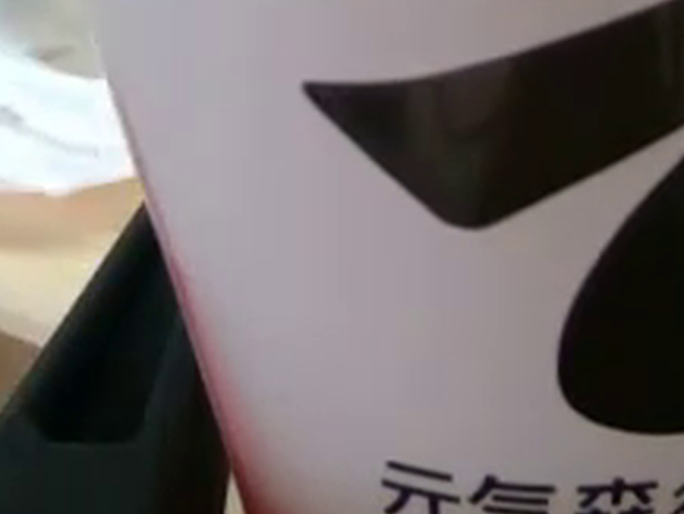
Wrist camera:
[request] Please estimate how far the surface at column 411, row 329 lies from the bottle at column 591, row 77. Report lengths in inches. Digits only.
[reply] 0.8
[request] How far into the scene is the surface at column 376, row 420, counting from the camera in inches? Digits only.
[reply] 2.8
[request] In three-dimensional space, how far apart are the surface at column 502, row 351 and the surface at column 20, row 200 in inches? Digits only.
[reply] 18.0
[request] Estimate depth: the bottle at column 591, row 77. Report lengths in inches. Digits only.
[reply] 2.1
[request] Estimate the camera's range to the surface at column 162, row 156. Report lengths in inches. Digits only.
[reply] 2.7
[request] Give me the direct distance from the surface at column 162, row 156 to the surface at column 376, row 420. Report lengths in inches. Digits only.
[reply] 0.9
